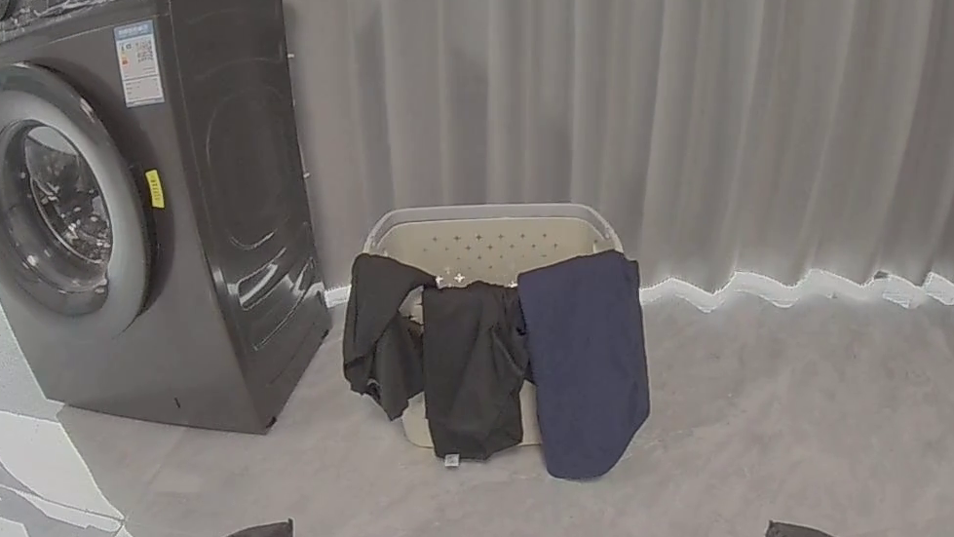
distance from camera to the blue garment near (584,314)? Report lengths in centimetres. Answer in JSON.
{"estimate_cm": 68.8}
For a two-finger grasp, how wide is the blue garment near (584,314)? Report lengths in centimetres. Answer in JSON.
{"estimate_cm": 16.6}
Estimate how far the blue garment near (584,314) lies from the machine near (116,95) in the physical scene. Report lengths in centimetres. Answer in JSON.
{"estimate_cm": 72.0}
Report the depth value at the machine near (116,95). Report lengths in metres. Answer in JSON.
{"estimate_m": 0.568}
